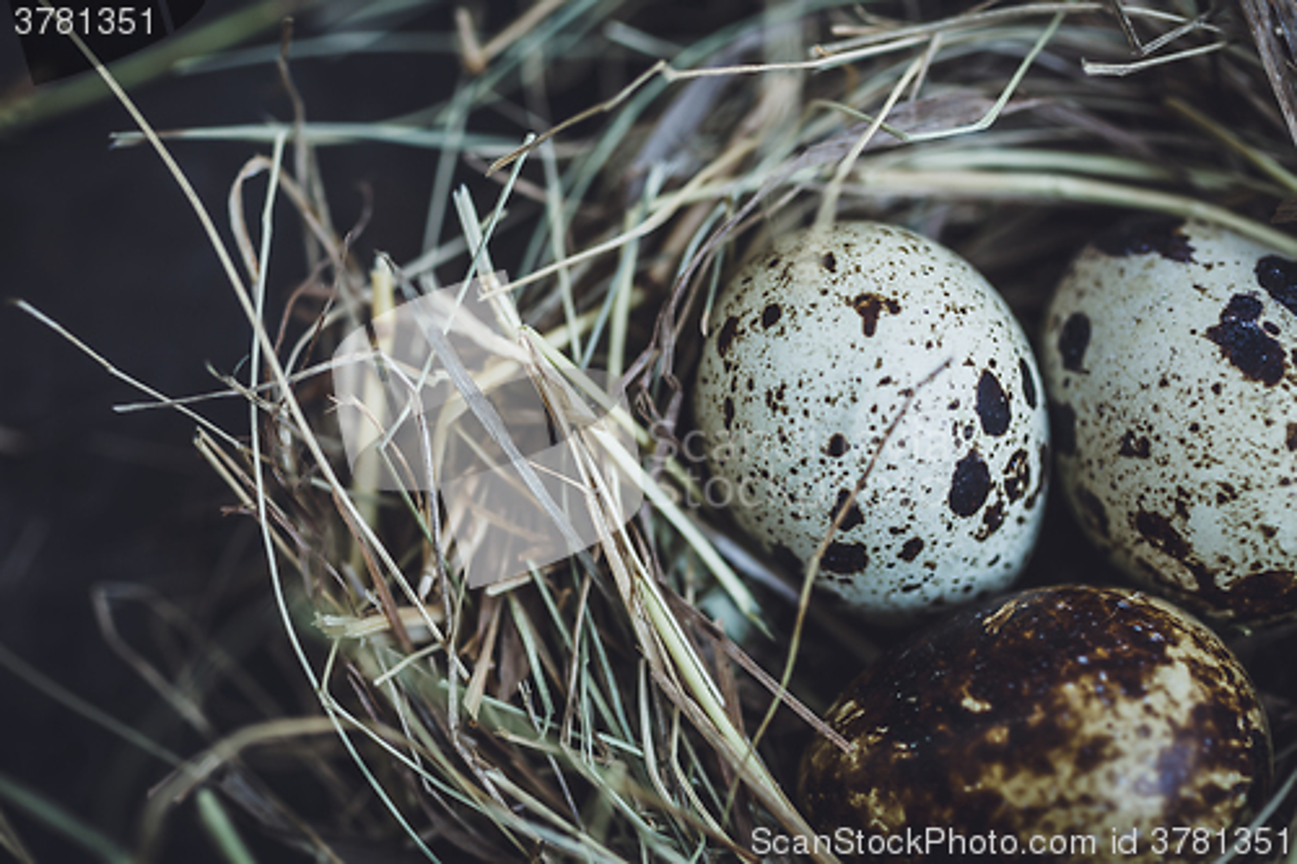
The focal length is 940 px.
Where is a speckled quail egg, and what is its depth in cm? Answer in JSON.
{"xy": [1044, 738], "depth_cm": 6.2}
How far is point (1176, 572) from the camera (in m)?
0.074
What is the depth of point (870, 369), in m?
0.069
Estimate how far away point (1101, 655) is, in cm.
6.4
